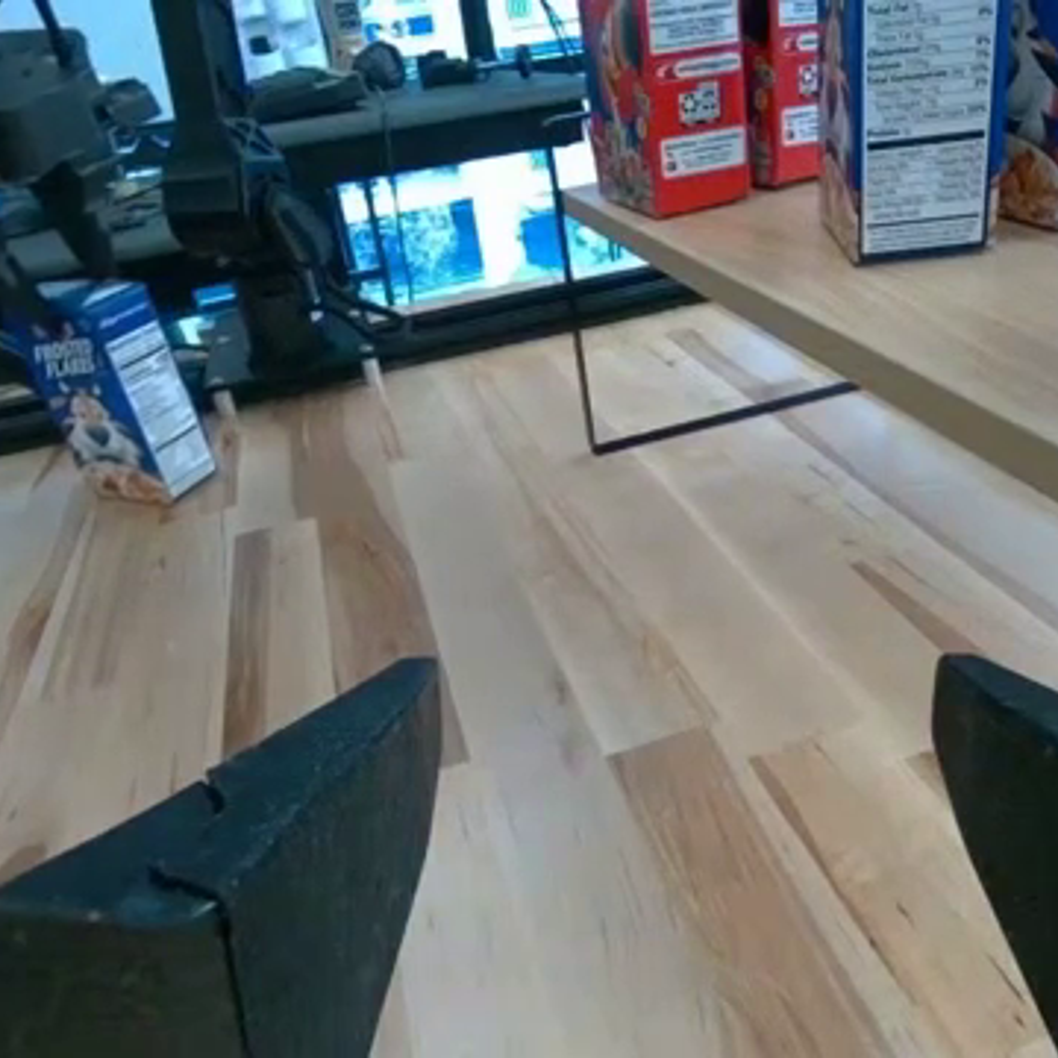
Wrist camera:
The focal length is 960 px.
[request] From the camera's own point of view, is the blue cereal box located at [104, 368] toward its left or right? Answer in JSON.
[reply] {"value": "left"}
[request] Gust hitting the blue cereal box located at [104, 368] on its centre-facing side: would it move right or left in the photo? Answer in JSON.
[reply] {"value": "left"}
